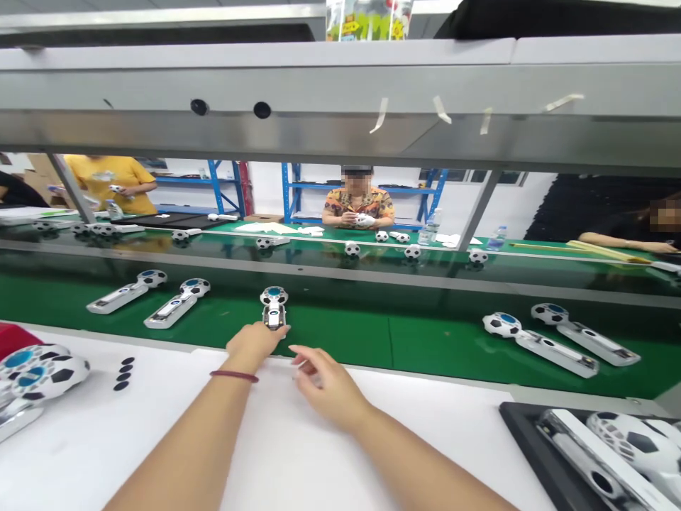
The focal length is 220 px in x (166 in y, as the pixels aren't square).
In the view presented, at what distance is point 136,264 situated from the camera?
1.64 meters

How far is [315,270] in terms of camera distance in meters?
0.80

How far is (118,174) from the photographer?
153.7 centimetres

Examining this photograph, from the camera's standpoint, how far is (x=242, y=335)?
362mm

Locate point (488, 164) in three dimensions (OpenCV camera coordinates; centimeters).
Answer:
(57.6, -47.1, 88.6)

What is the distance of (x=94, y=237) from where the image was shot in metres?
1.11

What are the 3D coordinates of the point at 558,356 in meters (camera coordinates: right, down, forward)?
(0.400, 0.245, 0.416)

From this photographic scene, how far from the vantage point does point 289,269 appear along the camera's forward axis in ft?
2.54

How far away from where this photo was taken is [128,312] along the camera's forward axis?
498mm

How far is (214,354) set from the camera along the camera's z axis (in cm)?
39.0

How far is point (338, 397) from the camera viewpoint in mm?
268

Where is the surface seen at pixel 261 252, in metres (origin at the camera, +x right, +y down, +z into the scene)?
(-0.355, -0.016, 0.995)
